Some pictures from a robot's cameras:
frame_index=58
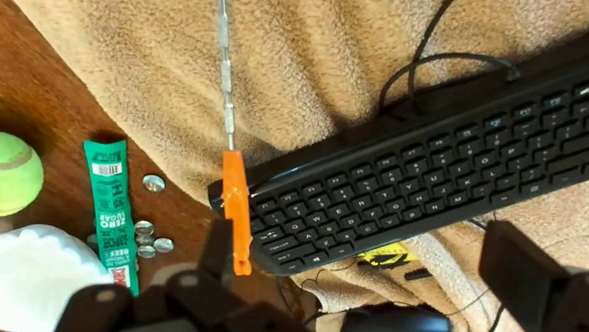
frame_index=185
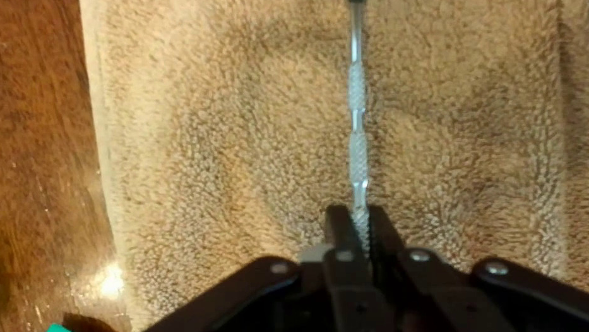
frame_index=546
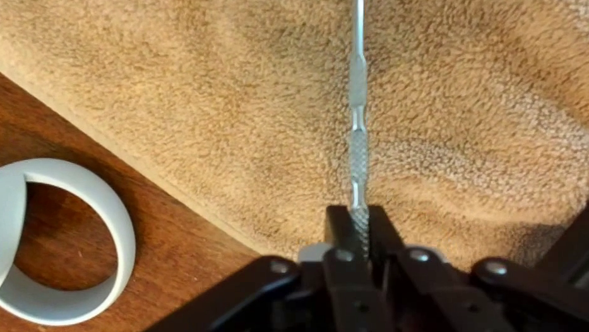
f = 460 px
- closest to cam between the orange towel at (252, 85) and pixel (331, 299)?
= pixel (331, 299)
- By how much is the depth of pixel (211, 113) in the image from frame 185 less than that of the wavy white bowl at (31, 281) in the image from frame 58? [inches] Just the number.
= 8.8
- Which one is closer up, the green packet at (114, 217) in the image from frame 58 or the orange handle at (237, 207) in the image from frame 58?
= orange handle
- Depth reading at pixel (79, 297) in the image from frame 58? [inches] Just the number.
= 4.1
